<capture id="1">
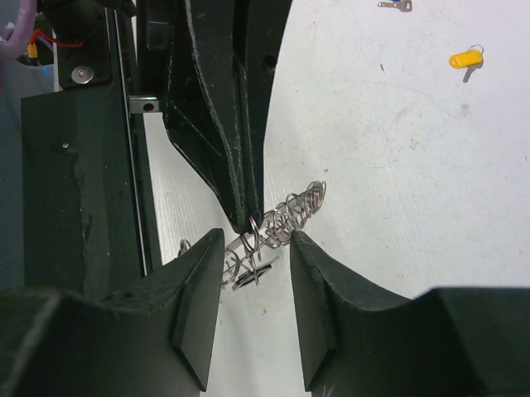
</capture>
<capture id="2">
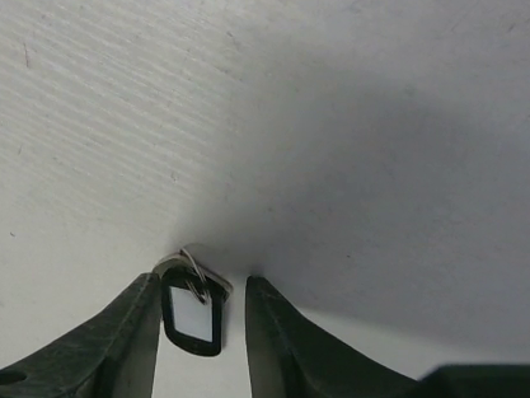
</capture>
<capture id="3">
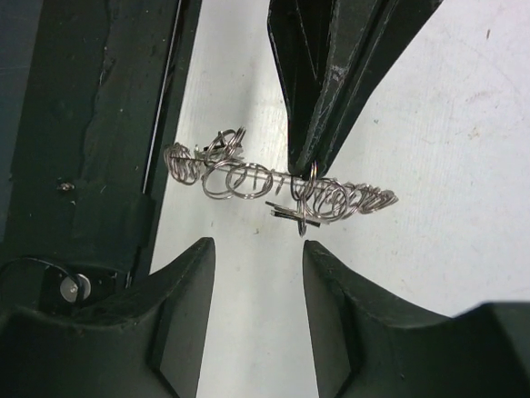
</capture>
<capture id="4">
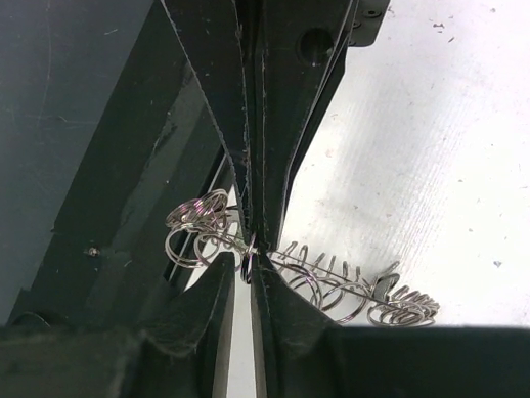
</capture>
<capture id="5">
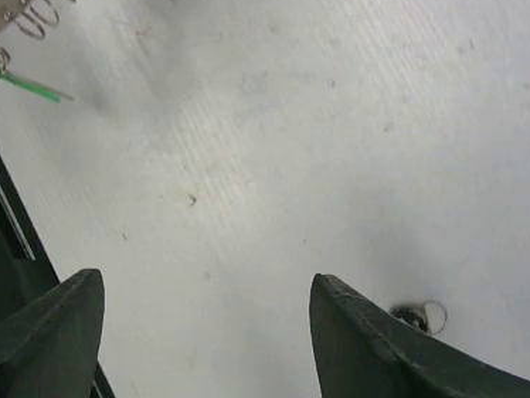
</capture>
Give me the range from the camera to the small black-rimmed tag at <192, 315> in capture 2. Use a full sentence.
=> The distance from the camera to the small black-rimmed tag at <192, 315> in capture 2 is 16.6 cm.
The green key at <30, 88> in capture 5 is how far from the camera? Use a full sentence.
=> The estimated depth of the green key at <30, 88> in capture 5 from the camera is 34.0 cm.
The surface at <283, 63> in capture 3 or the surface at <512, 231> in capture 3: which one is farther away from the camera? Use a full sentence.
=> Of the surface at <283, 63> in capture 3 and the surface at <512, 231> in capture 3, the more remote from the camera is the surface at <512, 231> in capture 3.
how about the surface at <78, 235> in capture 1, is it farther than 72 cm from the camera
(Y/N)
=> N
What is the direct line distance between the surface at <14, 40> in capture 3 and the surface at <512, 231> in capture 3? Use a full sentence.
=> A string stretched from the surface at <14, 40> in capture 3 to the surface at <512, 231> in capture 3 would measure 61.0 cm.
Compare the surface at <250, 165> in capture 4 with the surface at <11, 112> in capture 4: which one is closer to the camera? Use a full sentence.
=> Out of the surface at <250, 165> in capture 4 and the surface at <11, 112> in capture 4, closest to the camera is the surface at <250, 165> in capture 4.
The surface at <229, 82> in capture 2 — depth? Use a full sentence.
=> The range from the camera to the surface at <229, 82> in capture 2 is 10.5 cm.
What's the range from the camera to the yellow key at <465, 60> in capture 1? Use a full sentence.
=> Looking through the camera, the yellow key at <465, 60> in capture 1 is about 47.3 cm away.
